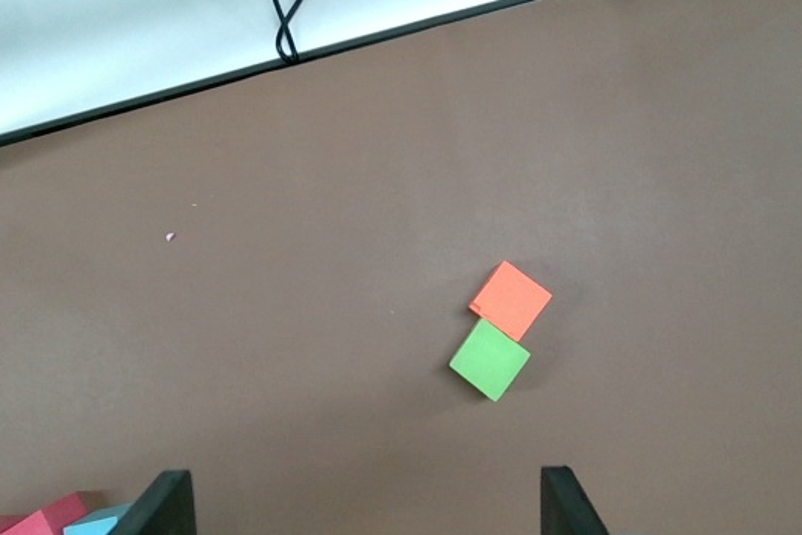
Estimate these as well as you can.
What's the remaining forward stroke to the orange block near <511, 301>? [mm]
420 mm.
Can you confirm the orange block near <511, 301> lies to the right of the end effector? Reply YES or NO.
YES.
